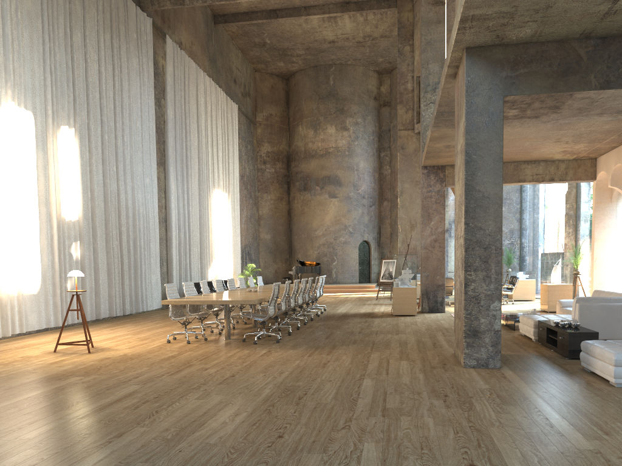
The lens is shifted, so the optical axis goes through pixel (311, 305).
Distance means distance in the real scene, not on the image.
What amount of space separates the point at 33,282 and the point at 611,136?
12.1 metres

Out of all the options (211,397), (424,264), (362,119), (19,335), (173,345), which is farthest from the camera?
(362,119)

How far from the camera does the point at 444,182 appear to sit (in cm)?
1388

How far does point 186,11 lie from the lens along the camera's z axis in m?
18.9

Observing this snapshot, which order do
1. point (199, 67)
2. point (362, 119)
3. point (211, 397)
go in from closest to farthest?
point (211, 397) < point (199, 67) < point (362, 119)

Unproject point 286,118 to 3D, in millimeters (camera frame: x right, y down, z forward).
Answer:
(-1356, -10291, 29426)

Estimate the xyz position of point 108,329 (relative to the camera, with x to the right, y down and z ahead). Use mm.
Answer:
(-4331, 528, 11413)

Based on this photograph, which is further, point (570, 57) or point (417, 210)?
point (417, 210)

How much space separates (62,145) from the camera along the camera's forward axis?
11.6 meters

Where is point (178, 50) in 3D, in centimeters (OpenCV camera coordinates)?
(-441, -853, 1783)

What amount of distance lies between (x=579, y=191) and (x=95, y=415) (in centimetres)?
2486

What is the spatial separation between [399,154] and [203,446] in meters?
18.7

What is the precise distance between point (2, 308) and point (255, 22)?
55.2 ft

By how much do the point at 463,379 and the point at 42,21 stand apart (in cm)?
1109

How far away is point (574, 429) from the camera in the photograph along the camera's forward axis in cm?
411

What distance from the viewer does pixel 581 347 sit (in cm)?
639

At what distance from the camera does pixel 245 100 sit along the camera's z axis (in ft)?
86.0

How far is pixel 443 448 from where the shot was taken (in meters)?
3.74

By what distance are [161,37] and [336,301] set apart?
10.4 metres

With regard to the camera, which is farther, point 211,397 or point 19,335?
point 19,335

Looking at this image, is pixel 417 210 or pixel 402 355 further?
pixel 417 210

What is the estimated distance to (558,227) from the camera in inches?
1222

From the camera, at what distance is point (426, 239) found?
14065mm
